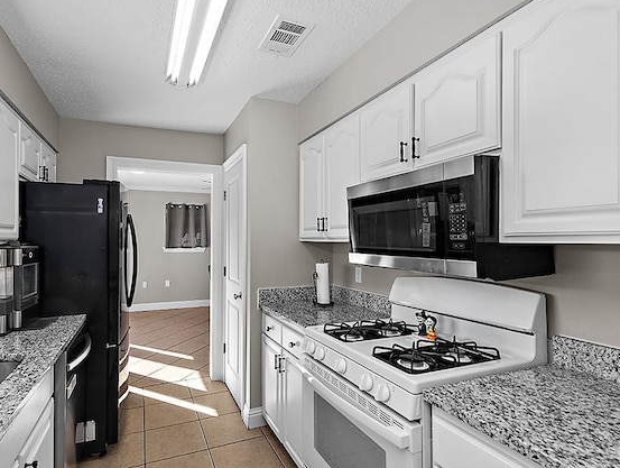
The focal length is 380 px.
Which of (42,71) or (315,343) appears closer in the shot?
(315,343)

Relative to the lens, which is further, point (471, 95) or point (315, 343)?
point (315, 343)

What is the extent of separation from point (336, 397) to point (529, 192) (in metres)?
1.05

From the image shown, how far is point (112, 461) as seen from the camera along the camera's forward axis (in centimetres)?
231

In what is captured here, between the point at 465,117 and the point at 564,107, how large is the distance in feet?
1.23

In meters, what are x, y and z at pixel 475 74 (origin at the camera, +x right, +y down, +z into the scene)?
(0.62, -0.60, 1.49)

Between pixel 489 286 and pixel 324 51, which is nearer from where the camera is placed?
pixel 489 286

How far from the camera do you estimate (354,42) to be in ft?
7.22

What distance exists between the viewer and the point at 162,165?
141 inches

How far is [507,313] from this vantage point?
1.53 meters

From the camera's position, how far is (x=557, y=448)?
0.87 metres

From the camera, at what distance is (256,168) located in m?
2.85

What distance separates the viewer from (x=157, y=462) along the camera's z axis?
91.0 inches

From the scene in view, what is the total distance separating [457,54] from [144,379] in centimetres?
374

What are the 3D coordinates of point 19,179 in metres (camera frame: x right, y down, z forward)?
(-1.76, -0.33, 2.28)

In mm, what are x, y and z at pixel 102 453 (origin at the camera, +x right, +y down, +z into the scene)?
(-1330, 1408, 2366)

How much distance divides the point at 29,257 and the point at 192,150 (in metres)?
1.98

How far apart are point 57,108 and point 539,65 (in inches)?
131

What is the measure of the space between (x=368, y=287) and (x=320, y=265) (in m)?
0.37

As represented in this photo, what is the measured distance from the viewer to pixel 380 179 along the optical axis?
2.00 meters

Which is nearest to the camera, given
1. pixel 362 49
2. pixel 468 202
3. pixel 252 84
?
pixel 468 202

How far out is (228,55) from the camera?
2286 millimetres

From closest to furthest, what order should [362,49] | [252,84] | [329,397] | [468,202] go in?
[468,202], [329,397], [362,49], [252,84]
